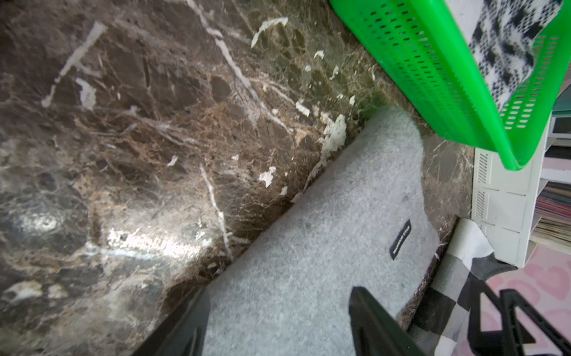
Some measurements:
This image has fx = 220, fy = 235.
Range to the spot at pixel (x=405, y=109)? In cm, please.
29.3 cm.
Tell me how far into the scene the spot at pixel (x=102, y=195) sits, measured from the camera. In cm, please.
13.9 cm.
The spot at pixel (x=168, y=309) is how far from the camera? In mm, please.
176 mm.
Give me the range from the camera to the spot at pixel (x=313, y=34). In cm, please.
20.0 cm.
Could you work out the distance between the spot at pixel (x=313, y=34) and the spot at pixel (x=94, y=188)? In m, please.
0.207 m.
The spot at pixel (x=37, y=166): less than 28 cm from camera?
Yes.
